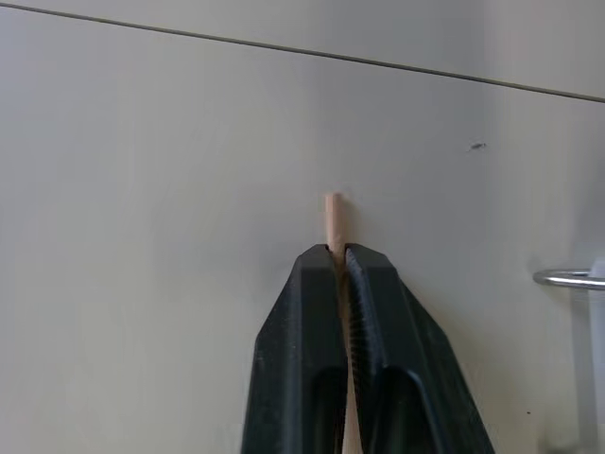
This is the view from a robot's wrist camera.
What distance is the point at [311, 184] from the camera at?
About 0.10 meters

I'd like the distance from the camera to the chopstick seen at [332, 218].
About 0.10 meters

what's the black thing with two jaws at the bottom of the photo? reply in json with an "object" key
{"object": "gripper"}

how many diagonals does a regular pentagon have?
a regular pentagon has five diagonals.

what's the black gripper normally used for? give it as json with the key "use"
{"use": "grasping and holding objects"}

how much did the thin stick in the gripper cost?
can't tell from the photo

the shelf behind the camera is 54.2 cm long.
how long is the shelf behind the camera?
the shelf behind the camera is 54.2 cm long.

